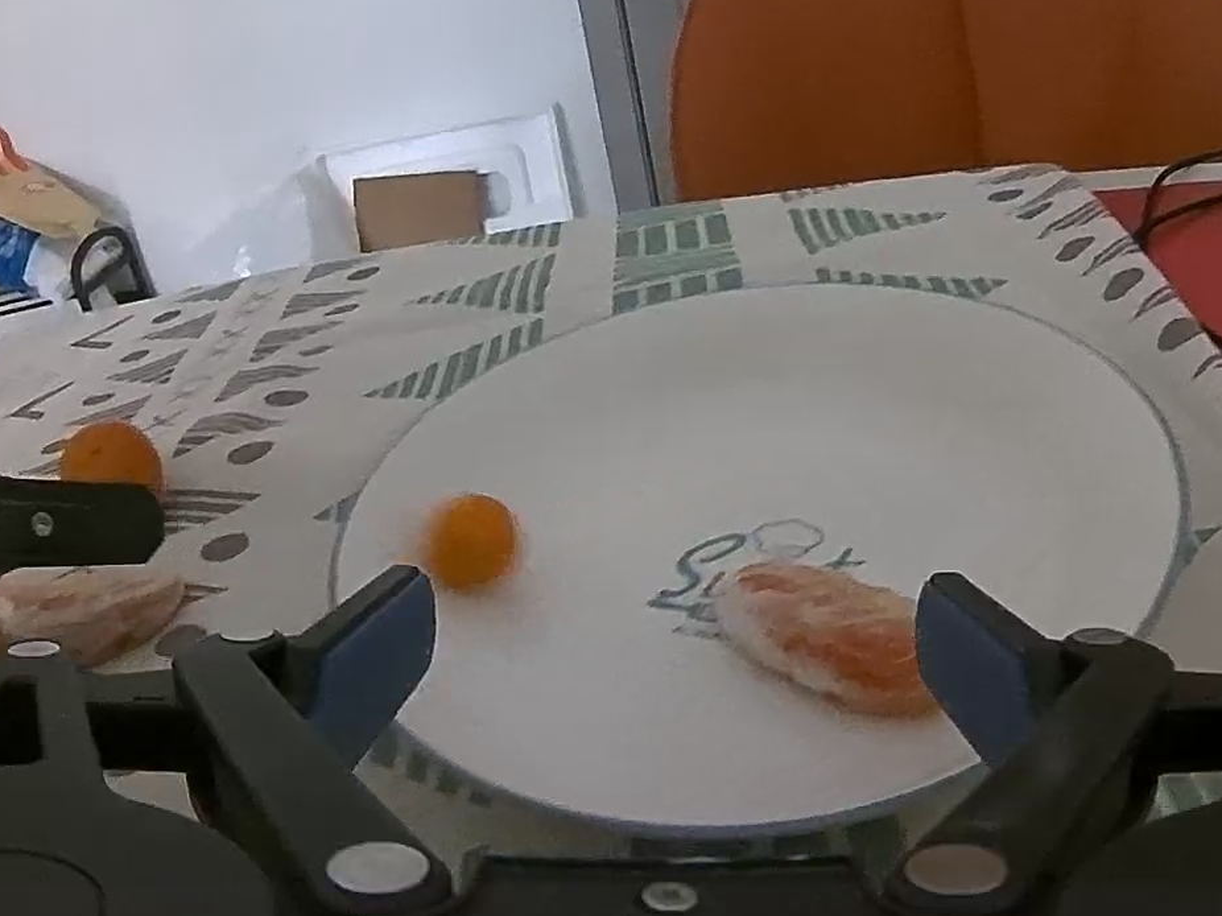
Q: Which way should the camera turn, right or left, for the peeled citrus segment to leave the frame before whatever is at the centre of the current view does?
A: left
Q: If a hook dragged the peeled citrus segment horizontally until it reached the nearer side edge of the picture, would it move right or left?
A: right
